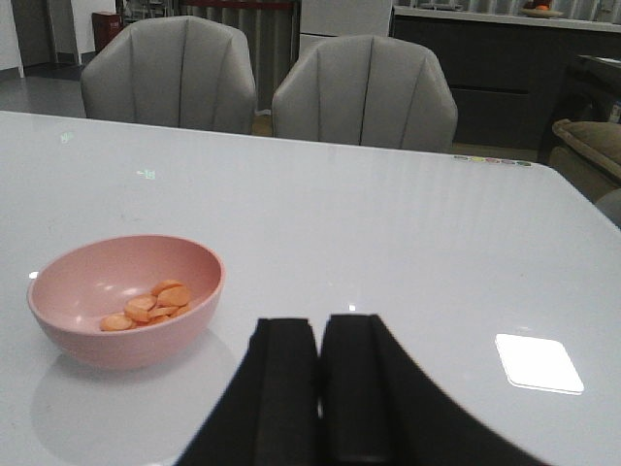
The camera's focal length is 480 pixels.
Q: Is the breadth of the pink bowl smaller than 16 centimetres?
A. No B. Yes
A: B.
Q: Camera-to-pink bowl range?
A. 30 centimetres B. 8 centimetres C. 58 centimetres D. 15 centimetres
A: A.
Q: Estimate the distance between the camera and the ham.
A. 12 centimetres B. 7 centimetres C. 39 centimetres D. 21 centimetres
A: C.
